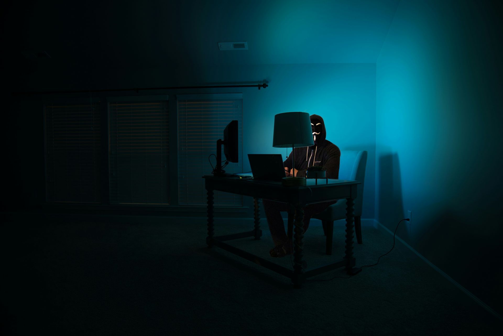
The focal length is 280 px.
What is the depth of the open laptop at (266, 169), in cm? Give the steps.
Edge pixels: (250, 167), (283, 167)
Actual size ≈ 26.4 cm
Size in the image = 283 − 250 = 33 px
Depth = focal length × actual size / size in the image = 280 × 26.4 / 33 = 224.0 cm
